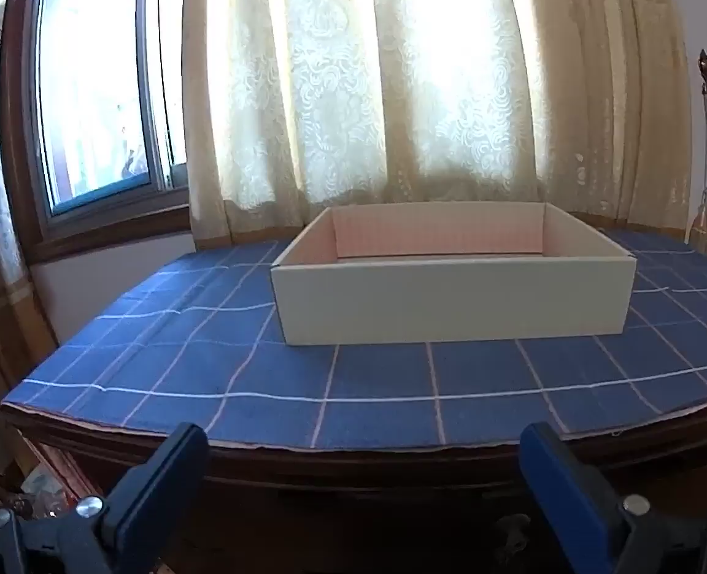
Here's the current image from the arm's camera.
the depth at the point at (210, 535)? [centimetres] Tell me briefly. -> Measured from the camera, the point at (210, 535) is 38.4 centimetres away.
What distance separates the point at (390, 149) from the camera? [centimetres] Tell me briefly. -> The z-distance from the camera to the point at (390, 149) is 68.3 centimetres.
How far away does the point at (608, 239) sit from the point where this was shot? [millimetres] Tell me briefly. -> The point at (608, 239) lies at roughly 347 millimetres from the camera.
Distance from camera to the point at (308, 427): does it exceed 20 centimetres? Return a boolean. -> True
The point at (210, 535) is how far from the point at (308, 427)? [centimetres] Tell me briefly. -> The point at (308, 427) and the point at (210, 535) are 29.4 centimetres apart.
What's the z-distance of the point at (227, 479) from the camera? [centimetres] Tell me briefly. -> The point at (227, 479) sits 25.9 centimetres from the camera.
